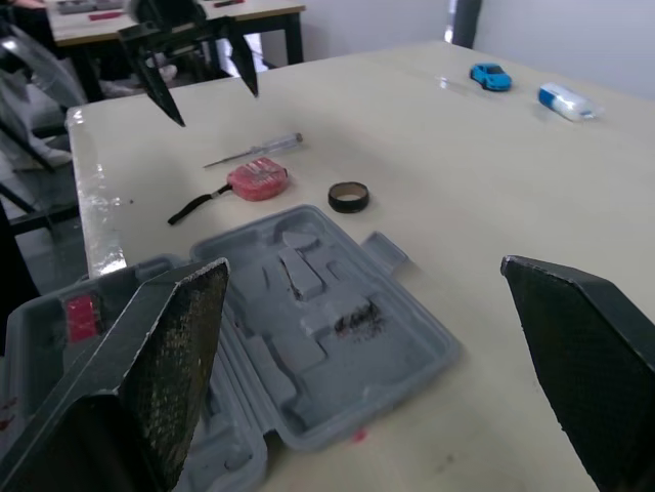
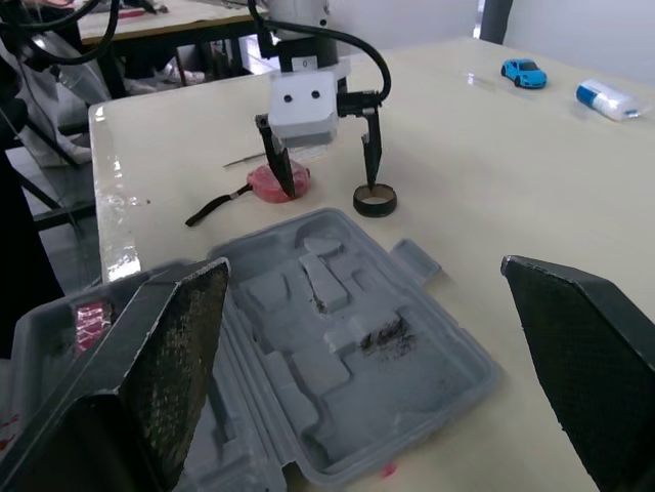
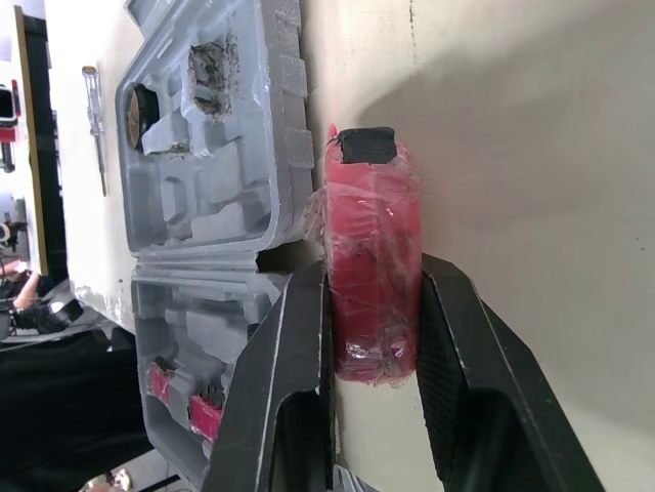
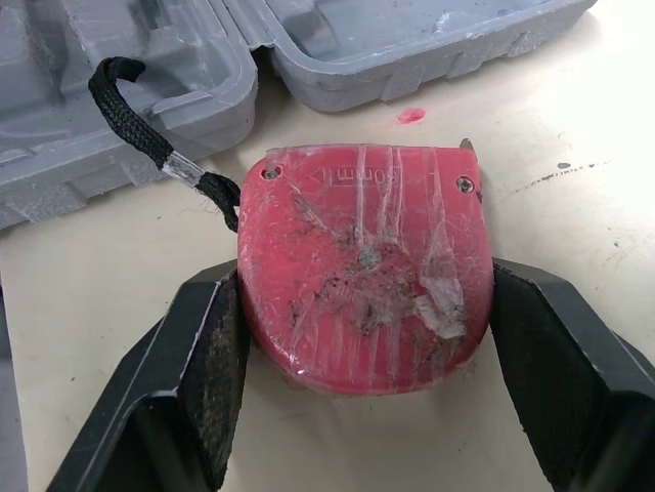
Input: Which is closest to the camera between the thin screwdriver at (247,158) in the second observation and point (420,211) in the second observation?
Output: point (420,211) in the second observation
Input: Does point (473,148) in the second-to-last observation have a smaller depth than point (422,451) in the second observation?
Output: yes
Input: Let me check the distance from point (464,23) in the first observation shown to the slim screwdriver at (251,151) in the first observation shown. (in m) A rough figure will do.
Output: 0.64 m
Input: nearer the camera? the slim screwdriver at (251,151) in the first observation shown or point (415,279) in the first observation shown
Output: point (415,279) in the first observation shown
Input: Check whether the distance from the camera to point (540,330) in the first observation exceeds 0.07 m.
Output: yes
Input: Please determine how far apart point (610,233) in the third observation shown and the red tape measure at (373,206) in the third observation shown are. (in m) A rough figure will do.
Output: 0.05 m
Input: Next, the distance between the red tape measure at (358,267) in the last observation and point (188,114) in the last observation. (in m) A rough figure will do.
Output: 0.06 m
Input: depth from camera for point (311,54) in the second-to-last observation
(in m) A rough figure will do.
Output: 0.14 m
